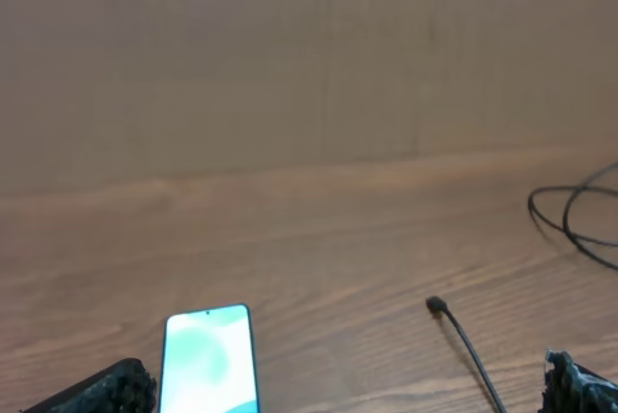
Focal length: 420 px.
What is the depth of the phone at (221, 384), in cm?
33.7
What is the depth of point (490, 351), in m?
0.38
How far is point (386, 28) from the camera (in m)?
0.55
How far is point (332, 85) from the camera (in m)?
0.57
